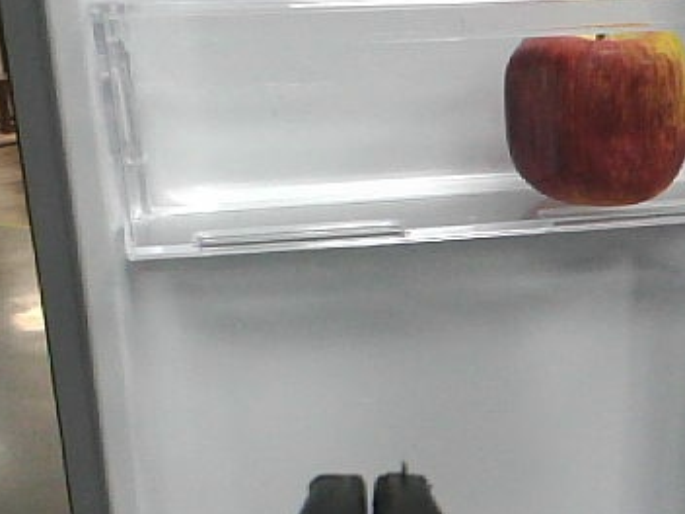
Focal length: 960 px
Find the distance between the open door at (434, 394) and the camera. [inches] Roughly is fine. Approximately 19 inches.
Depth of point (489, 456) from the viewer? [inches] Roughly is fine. About 20 inches from the camera.
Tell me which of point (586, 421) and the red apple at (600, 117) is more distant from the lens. That would be point (586, 421).
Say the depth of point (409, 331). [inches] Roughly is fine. About 18 inches from the camera.
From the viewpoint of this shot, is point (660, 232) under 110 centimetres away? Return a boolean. true
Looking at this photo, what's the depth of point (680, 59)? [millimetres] It's 375 millimetres away.
